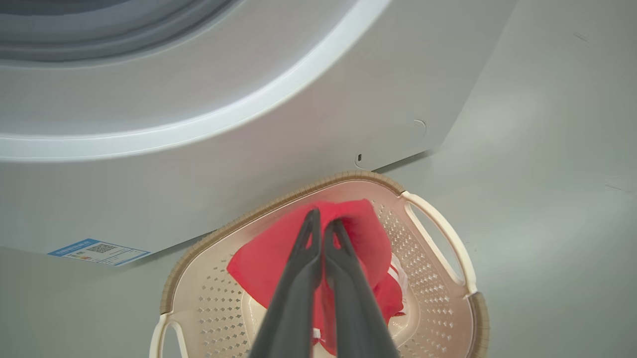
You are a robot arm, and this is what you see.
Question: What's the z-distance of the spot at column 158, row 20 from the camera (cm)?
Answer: Estimated at 14.8 centimetres.

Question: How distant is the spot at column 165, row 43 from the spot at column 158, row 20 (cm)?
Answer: They're about 1.3 centimetres apart.

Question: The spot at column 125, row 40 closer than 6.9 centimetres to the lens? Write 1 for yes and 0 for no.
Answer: 0

